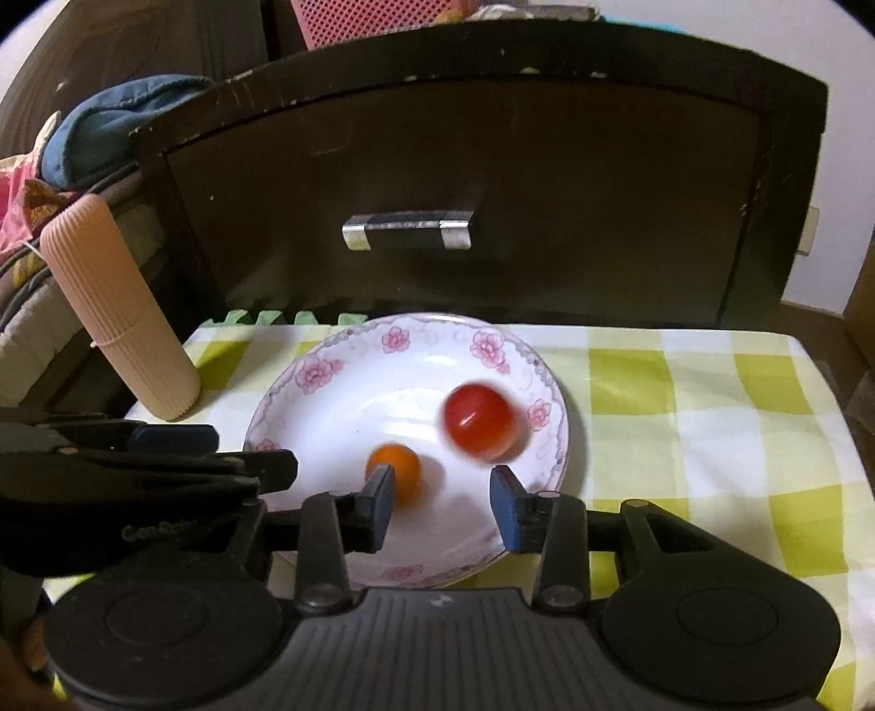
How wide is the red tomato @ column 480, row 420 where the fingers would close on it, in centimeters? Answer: 4.4 centimeters
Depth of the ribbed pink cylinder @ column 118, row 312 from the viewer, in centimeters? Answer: 21.1 centimeters
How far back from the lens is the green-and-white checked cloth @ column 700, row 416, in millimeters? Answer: 217 millimeters
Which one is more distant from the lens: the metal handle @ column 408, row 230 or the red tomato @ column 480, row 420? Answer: The metal handle
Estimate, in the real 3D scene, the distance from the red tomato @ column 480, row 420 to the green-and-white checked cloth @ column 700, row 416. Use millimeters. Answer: 142 millimeters
